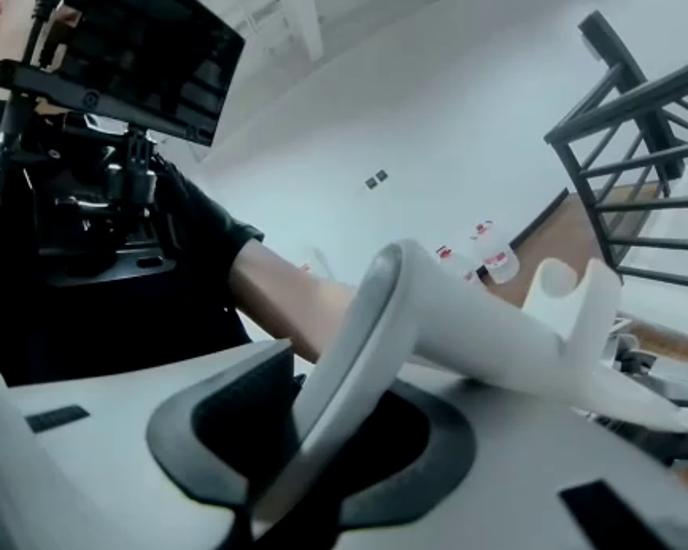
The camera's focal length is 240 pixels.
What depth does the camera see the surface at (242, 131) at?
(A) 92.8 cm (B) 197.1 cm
(B) 197.1 cm

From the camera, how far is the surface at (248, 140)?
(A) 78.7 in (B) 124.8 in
(A) 78.7 in

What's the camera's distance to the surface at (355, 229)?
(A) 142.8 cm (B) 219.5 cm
(B) 219.5 cm

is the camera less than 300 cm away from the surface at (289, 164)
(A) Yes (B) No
(A) Yes

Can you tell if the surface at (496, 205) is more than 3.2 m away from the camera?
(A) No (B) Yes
(A) No

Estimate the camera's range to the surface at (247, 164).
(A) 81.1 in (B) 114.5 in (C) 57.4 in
(A) 81.1 in

